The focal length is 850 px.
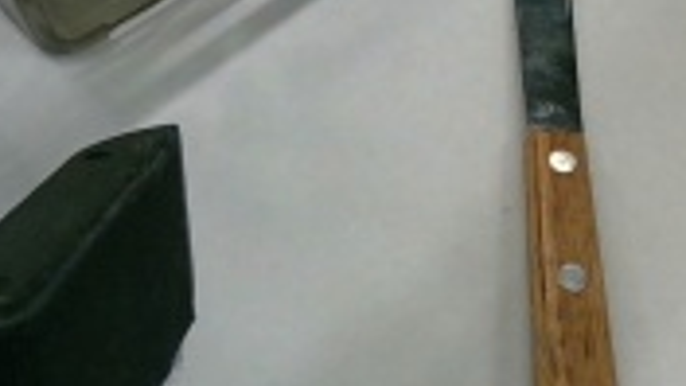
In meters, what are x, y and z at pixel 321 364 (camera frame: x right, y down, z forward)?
(-0.004, 0.033, 0.170)

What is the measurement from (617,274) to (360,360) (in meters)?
0.06

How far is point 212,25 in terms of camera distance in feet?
0.70

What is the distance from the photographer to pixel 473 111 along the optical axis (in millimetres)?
198

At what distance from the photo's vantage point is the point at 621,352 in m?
0.17

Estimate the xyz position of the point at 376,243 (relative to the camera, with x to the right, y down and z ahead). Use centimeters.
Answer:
(0.8, 1.0, 18.2)

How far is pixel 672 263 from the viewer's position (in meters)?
0.18

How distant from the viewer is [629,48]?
0.20 metres

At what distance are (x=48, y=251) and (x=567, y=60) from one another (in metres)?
0.15

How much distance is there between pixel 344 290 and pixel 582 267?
1.90 inches

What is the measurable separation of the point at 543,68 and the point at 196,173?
3.31 inches

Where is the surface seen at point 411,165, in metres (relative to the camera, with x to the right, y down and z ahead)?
(0.016, -0.006, 0.191)

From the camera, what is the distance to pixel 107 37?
21.1 centimetres

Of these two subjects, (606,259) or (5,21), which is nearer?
(606,259)

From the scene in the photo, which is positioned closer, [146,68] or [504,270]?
[504,270]

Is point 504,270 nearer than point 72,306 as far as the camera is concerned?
No

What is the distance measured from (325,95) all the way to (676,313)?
9.2 cm

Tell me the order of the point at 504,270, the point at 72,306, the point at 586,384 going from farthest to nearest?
the point at 504,270 → the point at 586,384 → the point at 72,306

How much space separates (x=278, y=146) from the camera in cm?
19.5

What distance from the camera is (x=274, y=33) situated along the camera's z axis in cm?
21.1

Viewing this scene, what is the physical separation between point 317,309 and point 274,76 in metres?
0.06

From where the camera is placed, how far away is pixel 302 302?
0.18 m

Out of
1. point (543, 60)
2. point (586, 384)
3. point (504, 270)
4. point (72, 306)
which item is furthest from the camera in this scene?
point (543, 60)
